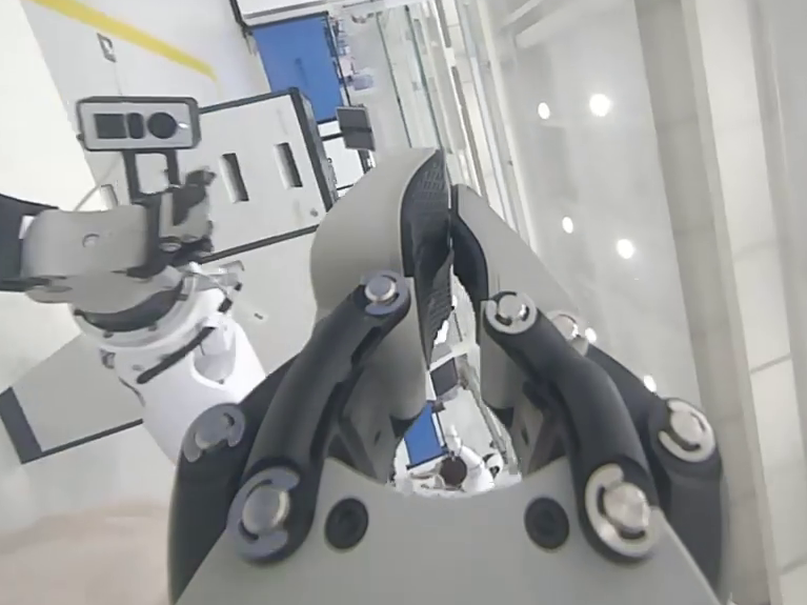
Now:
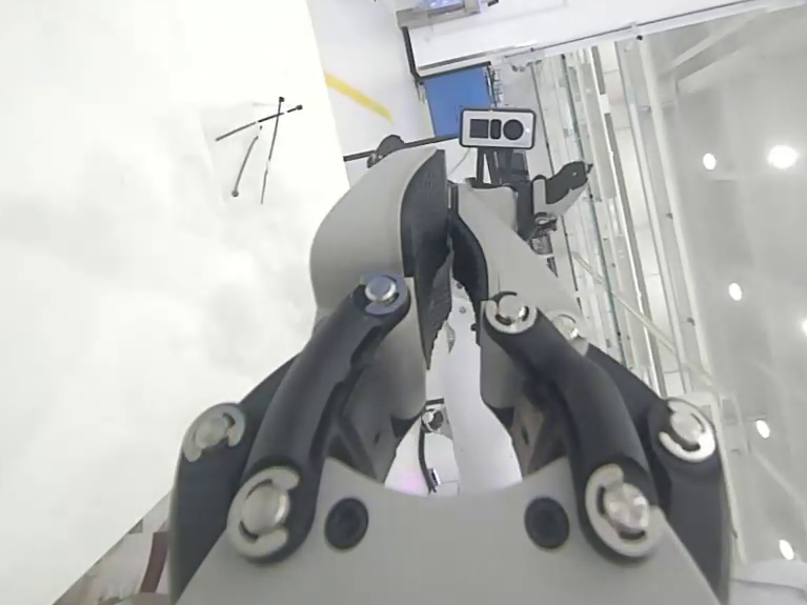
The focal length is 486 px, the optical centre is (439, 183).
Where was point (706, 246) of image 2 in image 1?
[536, 187]
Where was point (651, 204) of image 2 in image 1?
[495, 153]
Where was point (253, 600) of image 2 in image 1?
on the gripper
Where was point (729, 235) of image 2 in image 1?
[554, 175]
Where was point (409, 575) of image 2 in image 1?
on the gripper
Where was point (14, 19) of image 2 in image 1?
out of view
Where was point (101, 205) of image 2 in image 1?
out of view
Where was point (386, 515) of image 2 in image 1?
on the gripper
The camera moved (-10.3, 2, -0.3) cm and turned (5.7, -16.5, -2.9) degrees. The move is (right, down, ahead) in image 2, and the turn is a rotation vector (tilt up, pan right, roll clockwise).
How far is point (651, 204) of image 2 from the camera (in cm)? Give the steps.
Same point in image 1: (495, 153)
Lens distortion: small
Without the rotation = (495, 153) rotated by (-5.7, 16.5, 2.9) degrees = (646, 208)
Parallax in x = 646 - 651 = -5 px, too small to triangulate
Depth by eye: about 430.4 cm
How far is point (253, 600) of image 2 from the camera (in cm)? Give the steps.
Same point in image 1: it moves with the camera, so can't triangulate
Depth by eye: about 5.3 cm
